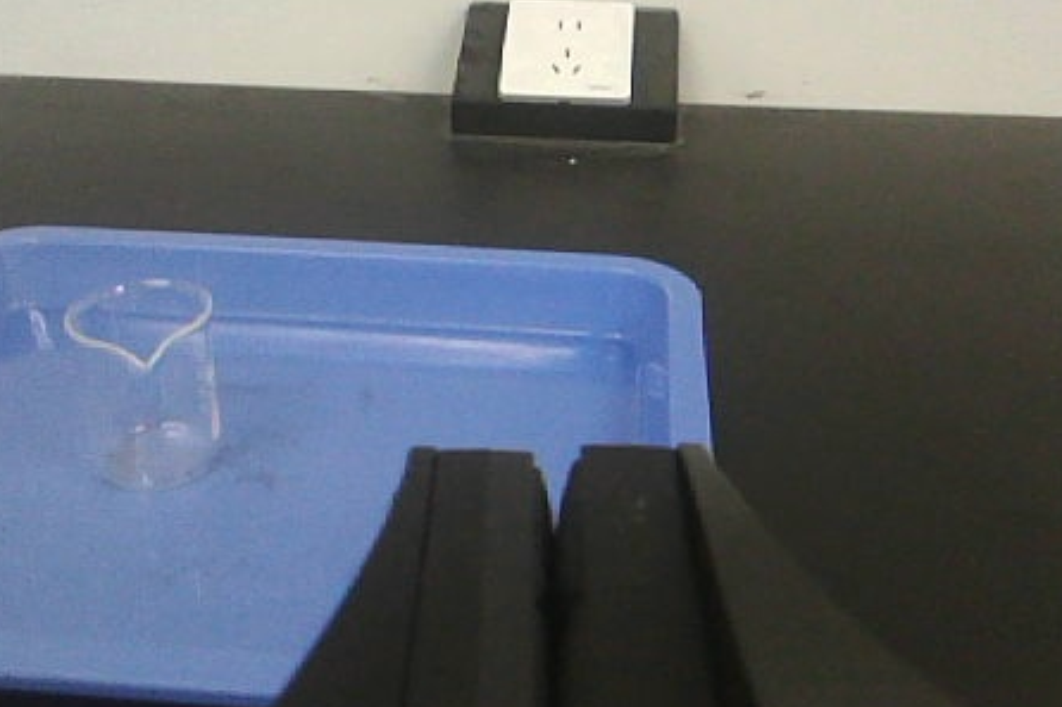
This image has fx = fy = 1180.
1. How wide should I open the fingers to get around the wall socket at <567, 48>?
8.6cm
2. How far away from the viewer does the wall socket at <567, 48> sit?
78.5cm
